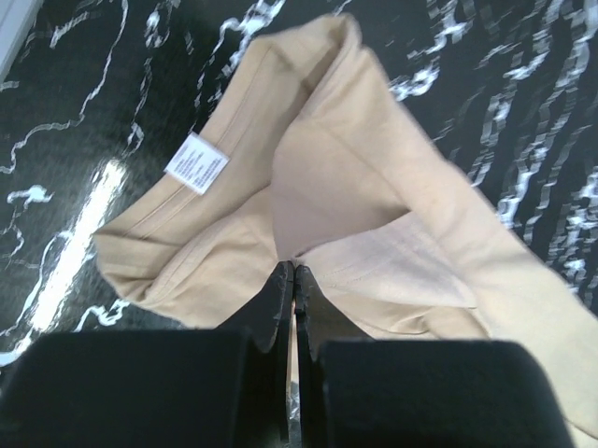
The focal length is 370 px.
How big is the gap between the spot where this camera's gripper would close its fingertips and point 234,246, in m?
0.116

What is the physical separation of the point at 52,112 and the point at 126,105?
42 mm

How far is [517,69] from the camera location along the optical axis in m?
0.329

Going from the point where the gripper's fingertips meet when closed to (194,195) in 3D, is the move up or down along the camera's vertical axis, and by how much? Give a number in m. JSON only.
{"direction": "up", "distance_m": 0.041}

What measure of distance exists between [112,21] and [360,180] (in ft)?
0.638

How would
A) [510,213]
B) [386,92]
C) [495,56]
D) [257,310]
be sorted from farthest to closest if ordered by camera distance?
1. [510,213]
2. [495,56]
3. [386,92]
4. [257,310]

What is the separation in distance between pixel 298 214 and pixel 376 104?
0.101 meters

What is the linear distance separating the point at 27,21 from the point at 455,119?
1.024 ft

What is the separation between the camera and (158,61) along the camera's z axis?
0.233 m

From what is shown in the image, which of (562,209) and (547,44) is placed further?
(562,209)

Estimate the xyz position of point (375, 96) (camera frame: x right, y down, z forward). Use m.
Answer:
(0.055, -0.097, 0.268)

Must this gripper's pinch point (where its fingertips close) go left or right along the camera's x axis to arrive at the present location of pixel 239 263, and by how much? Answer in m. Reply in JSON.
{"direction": "left", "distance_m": 0.041}

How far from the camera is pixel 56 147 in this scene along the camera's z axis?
22.2cm

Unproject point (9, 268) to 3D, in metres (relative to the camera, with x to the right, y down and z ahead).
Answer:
(-0.182, 0.026, 0.225)

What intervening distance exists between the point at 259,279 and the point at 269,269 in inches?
0.42

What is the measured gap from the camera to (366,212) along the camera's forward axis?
28.3 cm

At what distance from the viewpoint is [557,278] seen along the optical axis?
369 millimetres

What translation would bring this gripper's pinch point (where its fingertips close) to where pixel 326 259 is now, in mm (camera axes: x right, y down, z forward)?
(21, 4, 116)

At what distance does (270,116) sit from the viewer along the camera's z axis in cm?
25.6

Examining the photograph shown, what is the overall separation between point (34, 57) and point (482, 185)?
35.5 centimetres

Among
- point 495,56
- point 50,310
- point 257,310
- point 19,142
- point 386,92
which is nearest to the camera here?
point 257,310

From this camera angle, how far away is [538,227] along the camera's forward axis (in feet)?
1.221

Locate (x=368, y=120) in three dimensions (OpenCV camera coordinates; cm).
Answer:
(5.1, -8.0, 27.2)

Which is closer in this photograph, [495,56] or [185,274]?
[185,274]

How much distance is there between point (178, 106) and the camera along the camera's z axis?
24.1cm

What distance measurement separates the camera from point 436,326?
33.9 centimetres

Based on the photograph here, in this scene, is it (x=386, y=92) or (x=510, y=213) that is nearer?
(x=386, y=92)
